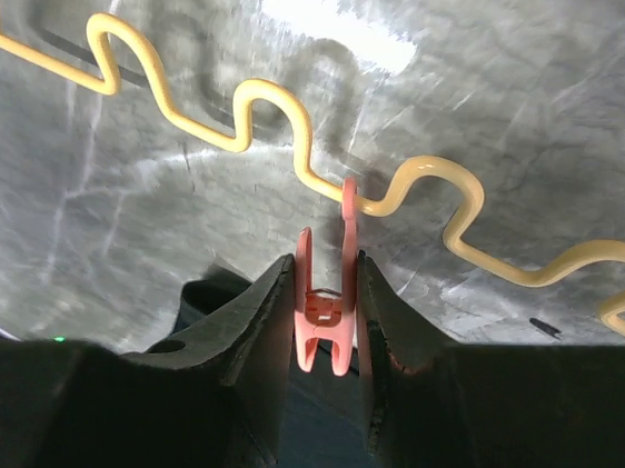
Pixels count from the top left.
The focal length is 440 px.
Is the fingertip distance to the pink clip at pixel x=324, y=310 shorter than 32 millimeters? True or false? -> True
